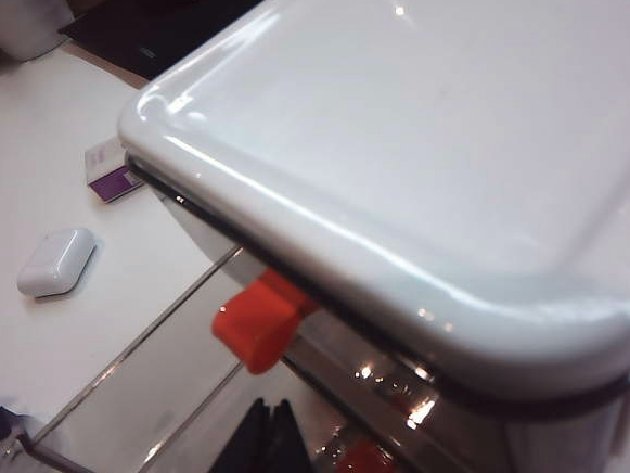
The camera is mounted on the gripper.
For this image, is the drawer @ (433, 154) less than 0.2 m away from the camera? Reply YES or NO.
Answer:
YES
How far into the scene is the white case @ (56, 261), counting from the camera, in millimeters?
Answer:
344 mm
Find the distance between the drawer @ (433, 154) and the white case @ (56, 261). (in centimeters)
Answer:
33.0 cm
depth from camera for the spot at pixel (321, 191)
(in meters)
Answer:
0.085 m
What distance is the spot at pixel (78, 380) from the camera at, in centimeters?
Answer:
29.3 cm
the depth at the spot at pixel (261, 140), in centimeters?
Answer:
10.2 cm
